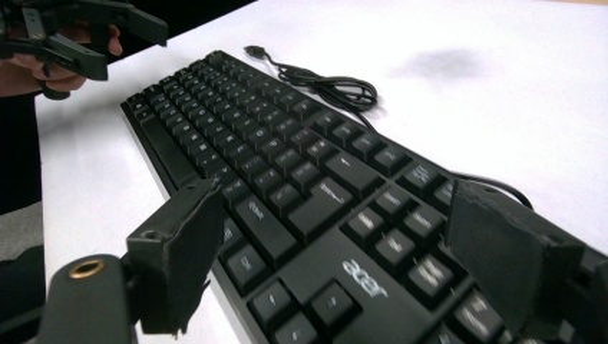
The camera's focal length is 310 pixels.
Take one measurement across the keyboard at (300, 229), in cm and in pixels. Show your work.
True size ~ 12.9 cm
Endpoints: (215, 276), (426, 160)
Size in the image = sqrt((426 - 215)**2 + (276 - 160)**2) = 241 px
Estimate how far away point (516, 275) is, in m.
0.065
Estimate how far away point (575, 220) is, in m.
0.146
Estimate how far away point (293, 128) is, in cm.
22.1
